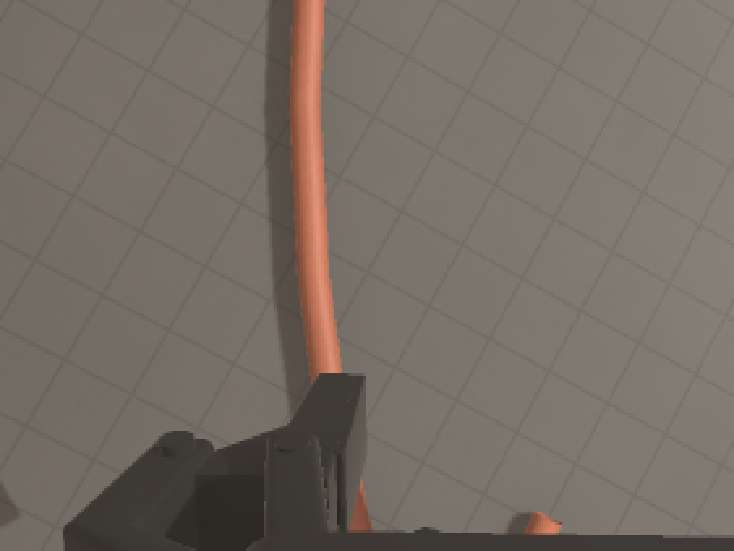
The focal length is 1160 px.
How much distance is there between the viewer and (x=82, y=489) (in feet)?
0.784

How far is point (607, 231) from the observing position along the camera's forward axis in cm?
24.4

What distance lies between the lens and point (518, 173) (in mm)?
243

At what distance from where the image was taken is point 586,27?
244 millimetres

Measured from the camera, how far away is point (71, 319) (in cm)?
23.9
